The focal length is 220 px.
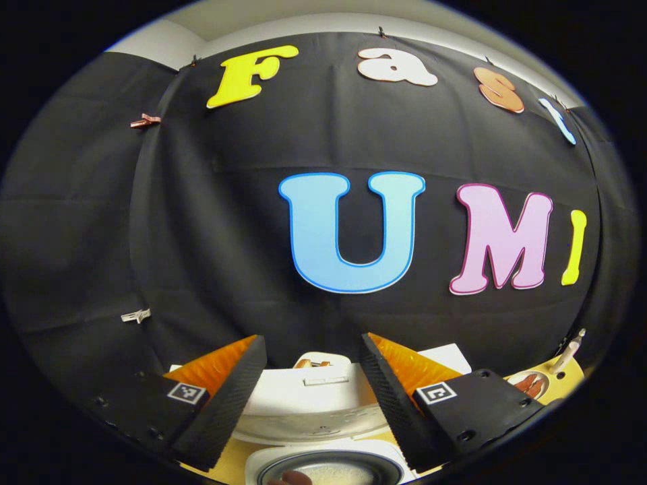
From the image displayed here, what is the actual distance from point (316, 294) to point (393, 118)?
51.5 cm

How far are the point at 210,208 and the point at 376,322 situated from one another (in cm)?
52.7

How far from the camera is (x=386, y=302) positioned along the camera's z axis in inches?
18.37

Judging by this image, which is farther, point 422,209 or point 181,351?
point 181,351

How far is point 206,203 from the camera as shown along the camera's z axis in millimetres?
495

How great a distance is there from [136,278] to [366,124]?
0.827 m

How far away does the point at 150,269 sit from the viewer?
0.511 meters

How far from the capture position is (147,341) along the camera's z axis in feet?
1.548

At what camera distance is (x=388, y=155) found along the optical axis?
0.432 metres

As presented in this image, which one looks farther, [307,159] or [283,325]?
[283,325]

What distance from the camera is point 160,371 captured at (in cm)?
47.3

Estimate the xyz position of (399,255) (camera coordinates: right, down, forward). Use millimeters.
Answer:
(169, 32, 453)

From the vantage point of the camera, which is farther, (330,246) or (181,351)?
(181,351)

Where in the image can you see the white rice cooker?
(309, 397)

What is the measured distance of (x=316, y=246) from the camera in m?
0.476

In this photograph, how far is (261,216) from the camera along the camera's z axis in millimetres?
484

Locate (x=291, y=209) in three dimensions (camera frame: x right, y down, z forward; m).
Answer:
(-0.071, -0.085, 0.472)

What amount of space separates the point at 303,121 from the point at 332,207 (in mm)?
255
